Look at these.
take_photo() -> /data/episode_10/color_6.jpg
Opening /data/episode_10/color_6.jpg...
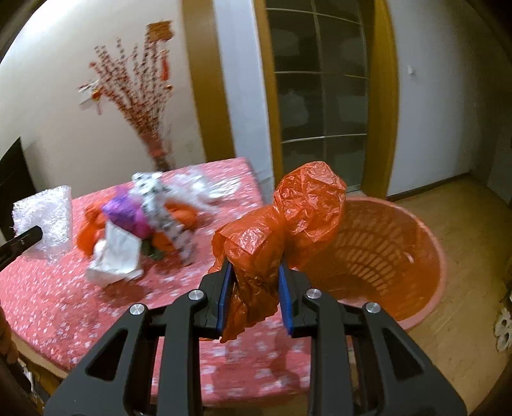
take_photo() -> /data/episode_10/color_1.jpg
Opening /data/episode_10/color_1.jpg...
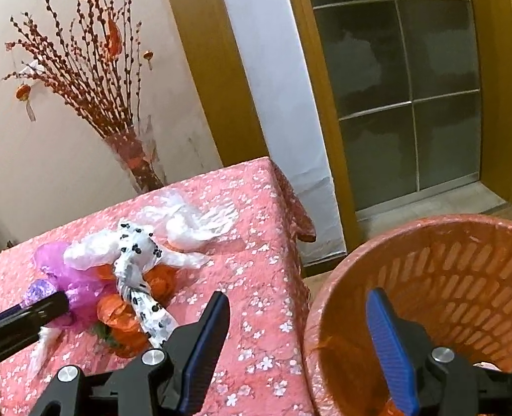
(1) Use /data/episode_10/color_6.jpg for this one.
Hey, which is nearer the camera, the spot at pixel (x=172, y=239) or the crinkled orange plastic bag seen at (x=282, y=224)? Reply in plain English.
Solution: The crinkled orange plastic bag seen at (x=282, y=224) is the nearer one.
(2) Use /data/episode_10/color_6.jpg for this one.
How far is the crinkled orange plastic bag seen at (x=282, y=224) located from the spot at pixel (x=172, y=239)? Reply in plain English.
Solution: ~18.1 centimeters
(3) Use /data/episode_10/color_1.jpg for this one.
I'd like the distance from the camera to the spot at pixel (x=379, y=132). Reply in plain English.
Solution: It's 133.3 centimeters away.
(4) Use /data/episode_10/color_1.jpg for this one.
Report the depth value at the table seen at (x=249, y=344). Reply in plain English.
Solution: It's about 23.2 centimeters away.
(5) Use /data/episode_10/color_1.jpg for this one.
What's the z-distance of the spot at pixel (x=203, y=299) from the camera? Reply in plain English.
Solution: It's roughly 29.7 centimeters from the lens.
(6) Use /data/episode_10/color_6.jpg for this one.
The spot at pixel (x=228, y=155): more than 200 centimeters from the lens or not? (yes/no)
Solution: no
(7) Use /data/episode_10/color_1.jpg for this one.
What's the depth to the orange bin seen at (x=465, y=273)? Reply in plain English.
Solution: The camera is 30.1 centimeters from the orange bin seen at (x=465, y=273).
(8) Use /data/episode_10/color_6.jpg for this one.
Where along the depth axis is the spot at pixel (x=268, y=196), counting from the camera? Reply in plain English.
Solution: The depth is 123.6 centimeters.
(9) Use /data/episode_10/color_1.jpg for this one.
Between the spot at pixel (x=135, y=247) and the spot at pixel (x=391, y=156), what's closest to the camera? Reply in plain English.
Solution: Should be the spot at pixel (x=135, y=247).
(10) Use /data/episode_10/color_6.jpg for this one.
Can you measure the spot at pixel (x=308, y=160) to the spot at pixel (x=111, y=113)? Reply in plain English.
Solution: Roughly 140.1 centimeters in a straight line.
